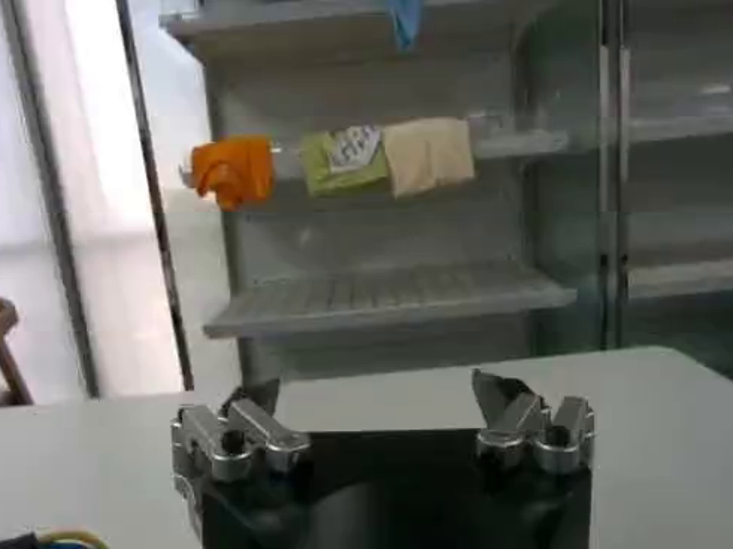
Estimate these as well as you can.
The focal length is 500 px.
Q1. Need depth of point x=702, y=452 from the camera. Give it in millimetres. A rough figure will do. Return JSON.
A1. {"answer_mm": 412}

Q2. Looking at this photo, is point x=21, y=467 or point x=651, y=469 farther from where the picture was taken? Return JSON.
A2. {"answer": "point x=21, y=467"}

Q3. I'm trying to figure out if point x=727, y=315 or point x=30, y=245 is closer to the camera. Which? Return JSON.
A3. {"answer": "point x=727, y=315"}

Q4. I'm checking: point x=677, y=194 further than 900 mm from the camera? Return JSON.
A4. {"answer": true}

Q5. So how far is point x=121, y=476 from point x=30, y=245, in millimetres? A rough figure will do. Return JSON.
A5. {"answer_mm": 1689}

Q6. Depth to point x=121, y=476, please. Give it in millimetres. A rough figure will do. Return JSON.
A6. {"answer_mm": 465}

